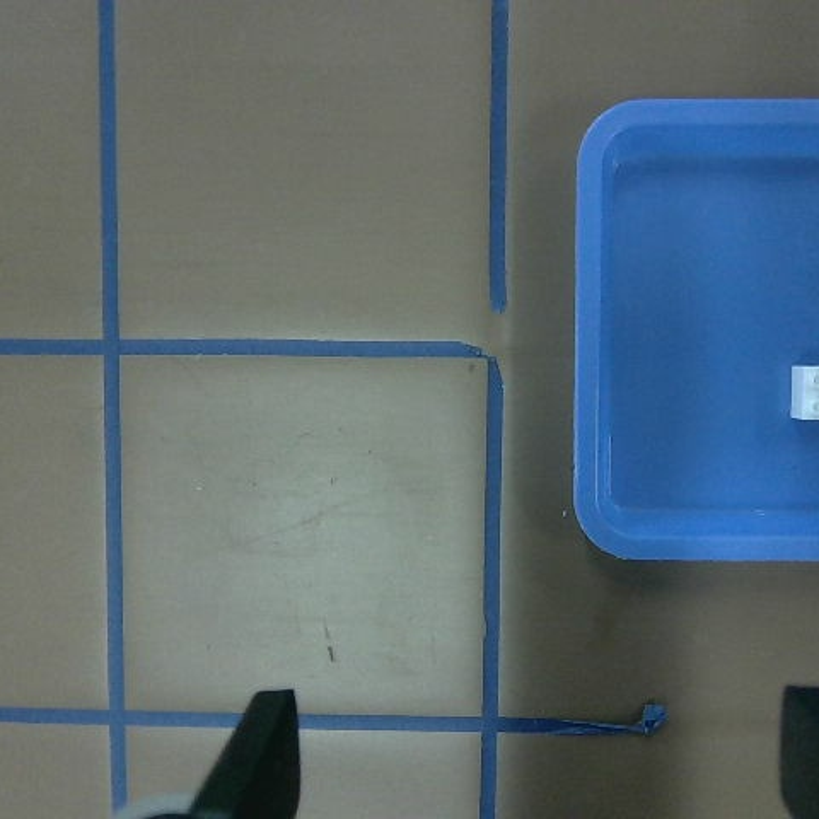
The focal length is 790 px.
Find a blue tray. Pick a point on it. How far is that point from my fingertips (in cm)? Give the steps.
Where the fingertips would meet: pixel (543, 696), depth: about 16.0 cm
Blue tray: pixel (760, 238), depth: about 48.6 cm
Ahead = object depth - fingertip depth = 48.6 - 16.0 = 32.6 cm
Right of the fingertips: about 15.8 cm
Down from the fingertips: about -16.5 cm
Distance = sqrt(ahead^2 + right^2 + down^2) = sqrt(32.6^2 + 15.8^2 + (-16.5)^2) = 39.8 cm
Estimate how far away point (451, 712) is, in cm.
51.4
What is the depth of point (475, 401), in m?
0.500
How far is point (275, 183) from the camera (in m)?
0.493
